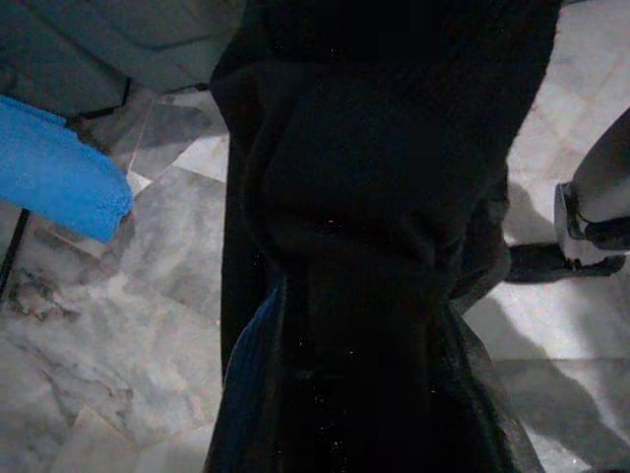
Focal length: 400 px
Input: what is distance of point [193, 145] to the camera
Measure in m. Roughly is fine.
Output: It's 1.04 m away.
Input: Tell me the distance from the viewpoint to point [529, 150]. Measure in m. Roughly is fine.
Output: I'd say 0.75 m.
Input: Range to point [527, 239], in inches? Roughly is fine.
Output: That's 28 in.
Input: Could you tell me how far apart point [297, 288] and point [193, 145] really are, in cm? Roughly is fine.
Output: 105 cm
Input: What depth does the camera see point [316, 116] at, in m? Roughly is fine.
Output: Approximately 0.06 m.
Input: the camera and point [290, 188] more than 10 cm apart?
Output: no
